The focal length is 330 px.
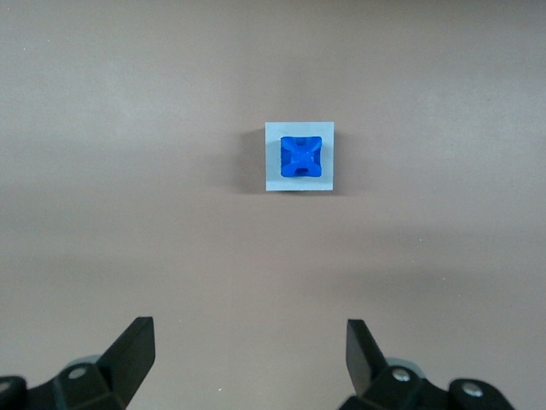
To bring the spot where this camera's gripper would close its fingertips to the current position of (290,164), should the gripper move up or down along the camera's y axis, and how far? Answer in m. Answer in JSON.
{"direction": "up", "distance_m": 0.107}

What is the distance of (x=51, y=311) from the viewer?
21.72 inches

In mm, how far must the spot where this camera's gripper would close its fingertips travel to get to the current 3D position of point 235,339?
446

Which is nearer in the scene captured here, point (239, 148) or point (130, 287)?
point (239, 148)

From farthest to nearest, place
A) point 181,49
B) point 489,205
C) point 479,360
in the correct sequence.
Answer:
point 479,360
point 489,205
point 181,49

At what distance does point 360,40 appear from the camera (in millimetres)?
490

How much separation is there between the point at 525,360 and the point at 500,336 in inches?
2.52

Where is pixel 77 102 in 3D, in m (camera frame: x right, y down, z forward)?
(-0.308, -0.159, 0.502)

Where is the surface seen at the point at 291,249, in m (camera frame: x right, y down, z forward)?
(0.023, 0.072, 0.538)

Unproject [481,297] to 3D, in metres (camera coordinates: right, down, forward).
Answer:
(0.345, 0.155, 0.550)

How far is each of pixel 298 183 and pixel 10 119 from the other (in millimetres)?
458

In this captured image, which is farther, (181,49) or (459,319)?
(459,319)

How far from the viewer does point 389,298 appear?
55.0cm

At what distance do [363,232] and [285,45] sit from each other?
1.031 feet

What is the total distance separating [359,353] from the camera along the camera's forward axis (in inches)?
4.67

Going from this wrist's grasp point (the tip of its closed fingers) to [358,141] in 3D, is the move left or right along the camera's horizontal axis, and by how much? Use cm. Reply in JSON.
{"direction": "right", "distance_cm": 13.7}

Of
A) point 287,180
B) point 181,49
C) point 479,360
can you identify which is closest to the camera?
point 287,180

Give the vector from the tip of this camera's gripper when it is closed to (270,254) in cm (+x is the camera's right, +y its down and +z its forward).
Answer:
(-0.2, 2.7, 38.4)

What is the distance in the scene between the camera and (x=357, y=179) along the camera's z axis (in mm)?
521

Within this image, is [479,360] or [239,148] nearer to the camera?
[239,148]

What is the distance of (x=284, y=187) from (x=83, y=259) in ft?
1.185

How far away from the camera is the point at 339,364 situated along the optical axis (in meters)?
0.567

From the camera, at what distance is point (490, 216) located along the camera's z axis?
530 millimetres

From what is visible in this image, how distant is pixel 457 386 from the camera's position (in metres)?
0.105

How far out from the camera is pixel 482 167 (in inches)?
20.39

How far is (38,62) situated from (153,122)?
0.628 feet

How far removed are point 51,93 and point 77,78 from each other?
47 millimetres
